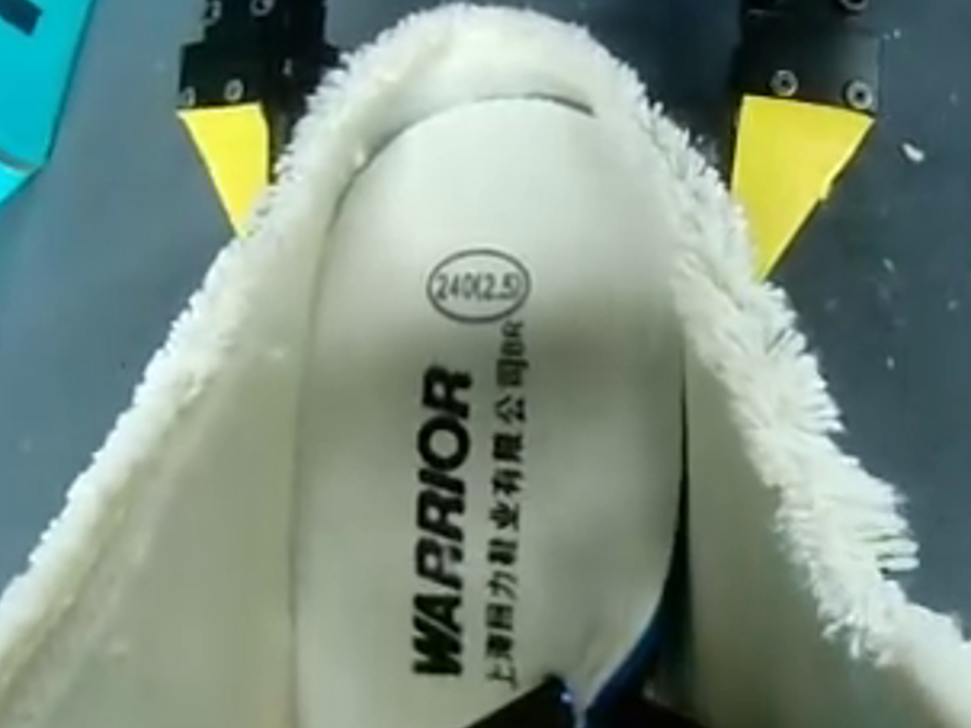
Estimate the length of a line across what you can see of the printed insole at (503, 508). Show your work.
True size ≈ 5.8 cm
Edges: (299, 508), (677, 508)
Size in the image = 677 - 299 = 378 px
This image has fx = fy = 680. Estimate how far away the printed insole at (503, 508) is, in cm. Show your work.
Depth = focal length · true size / size in the image = 680 · 5.8 / 378 = 10.4 cm
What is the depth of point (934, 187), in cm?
11.9
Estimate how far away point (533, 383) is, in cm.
10.0
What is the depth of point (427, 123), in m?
0.101
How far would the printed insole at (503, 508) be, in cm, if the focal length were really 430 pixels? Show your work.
Depth = focal length · true size / size in the image = 430 · 5.8 / 378 = 6.6 cm
